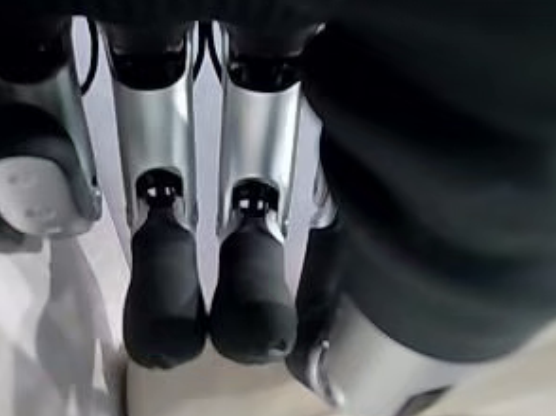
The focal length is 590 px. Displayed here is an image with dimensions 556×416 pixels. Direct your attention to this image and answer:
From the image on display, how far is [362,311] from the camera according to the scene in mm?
94

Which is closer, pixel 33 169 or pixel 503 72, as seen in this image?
pixel 503 72

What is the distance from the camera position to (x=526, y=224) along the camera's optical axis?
0.208 ft

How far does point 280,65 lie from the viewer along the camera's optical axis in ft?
0.388

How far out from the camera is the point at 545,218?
6.2 cm

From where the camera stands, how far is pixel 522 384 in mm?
154

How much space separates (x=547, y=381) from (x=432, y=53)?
0.124 meters

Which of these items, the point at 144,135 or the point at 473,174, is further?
the point at 144,135

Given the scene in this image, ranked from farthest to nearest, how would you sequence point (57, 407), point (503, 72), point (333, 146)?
1. point (57, 407)
2. point (333, 146)
3. point (503, 72)

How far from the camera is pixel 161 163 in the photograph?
0.140 m

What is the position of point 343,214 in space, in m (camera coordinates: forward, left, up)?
(0.079, -0.008, -0.001)

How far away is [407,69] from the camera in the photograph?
0.204 feet

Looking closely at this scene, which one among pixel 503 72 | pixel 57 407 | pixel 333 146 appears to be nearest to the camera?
pixel 503 72

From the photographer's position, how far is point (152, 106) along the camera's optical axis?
12.8 cm

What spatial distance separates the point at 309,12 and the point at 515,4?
0.075 feet

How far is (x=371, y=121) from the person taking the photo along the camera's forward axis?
0.219ft

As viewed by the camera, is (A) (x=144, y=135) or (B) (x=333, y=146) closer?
(B) (x=333, y=146)

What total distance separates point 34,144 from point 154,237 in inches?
1.83

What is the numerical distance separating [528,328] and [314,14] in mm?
48

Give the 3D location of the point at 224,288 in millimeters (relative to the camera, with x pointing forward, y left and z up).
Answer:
(125, 12, -17)

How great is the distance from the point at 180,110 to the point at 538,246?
87 mm

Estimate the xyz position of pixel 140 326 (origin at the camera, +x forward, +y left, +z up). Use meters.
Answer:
(0.121, 0.029, -0.025)

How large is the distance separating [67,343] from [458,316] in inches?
3.59
